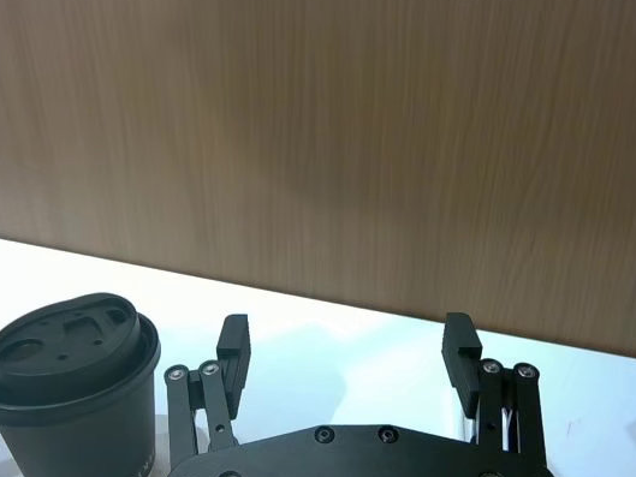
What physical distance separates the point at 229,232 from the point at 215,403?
357 mm

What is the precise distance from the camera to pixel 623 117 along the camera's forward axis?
1.105 ft

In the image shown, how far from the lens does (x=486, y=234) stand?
405mm

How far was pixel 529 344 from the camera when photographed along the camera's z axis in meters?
0.42

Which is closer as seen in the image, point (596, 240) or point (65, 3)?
point (596, 240)

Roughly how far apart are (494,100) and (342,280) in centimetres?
21.6

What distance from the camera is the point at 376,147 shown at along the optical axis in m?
0.41

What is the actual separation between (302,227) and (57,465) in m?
0.28

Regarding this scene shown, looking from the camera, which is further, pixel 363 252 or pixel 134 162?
pixel 134 162

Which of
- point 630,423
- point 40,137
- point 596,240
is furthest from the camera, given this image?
point 40,137

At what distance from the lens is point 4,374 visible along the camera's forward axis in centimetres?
21.6

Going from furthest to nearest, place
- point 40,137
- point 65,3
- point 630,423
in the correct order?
point 40,137
point 65,3
point 630,423

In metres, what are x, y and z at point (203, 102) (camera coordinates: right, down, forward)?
(-0.108, -0.128, 0.440)

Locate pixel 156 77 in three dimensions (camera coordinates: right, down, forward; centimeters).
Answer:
(-15.4, -15.5, 44.6)

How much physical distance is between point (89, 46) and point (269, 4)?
19.8 cm

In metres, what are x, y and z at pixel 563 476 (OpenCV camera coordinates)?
(0.153, 0.149, 0.297)

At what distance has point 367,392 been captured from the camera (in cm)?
36.2

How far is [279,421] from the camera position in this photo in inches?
13.12

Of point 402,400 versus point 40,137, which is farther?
point 40,137

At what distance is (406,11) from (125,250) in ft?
1.31

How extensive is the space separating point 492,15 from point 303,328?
0.30 m

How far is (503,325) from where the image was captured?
43.4cm

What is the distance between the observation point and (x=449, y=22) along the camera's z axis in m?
0.35
